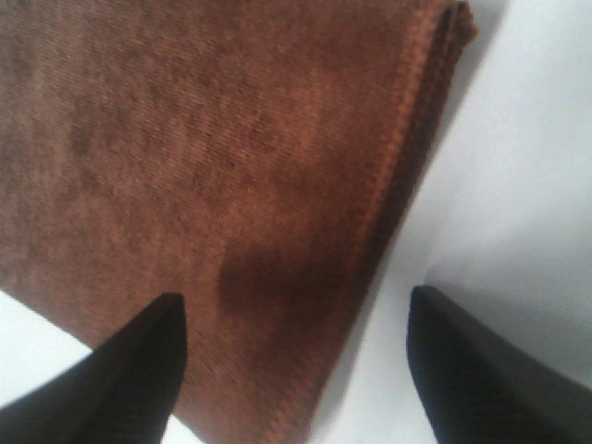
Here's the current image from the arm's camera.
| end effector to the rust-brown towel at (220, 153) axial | 21 millimeters |
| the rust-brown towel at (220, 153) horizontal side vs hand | Left |
